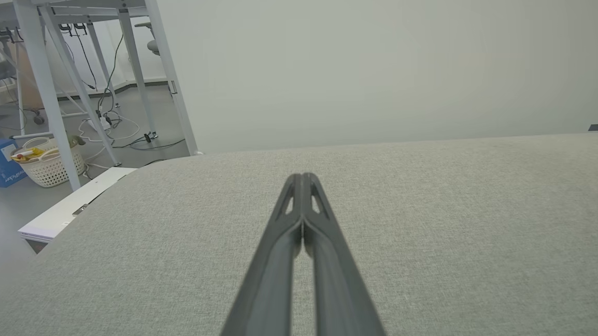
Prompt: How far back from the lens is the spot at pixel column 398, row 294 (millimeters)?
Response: Estimated at 221 millimetres.

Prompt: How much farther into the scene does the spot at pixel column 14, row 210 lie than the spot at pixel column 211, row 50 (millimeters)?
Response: Looks like 417 millimetres.

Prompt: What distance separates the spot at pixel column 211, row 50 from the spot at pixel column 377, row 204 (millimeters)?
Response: They're about 550 millimetres apart.

